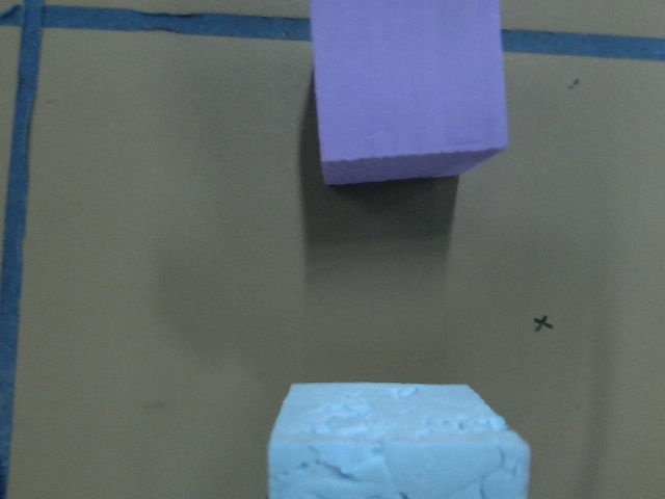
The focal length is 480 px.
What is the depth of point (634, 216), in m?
0.212
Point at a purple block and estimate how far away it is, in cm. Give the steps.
Position in the image: (408, 82)
Endpoints: (316, 93), (504, 79)
Apparent span = √((504 − 316)² + (93 − 79)²) = 189 px
Real span ≈ 5.9 cm
Distance = focal length × real span ÷ apparent span = 480 × 5.9 ÷ 189 = 15.0 cm
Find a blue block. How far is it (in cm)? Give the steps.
Position in the image: (398, 442)
Endpoints: (270, 440), (523, 440)
Apparent span = 523 − 270 = 253 px
Real span ≈ 5.9 cm
Distance = focal length × real span ÷ apparent span = 480 × 5.9 ÷ 253 = 11.2 cm
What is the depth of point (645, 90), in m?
0.211
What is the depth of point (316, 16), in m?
0.151
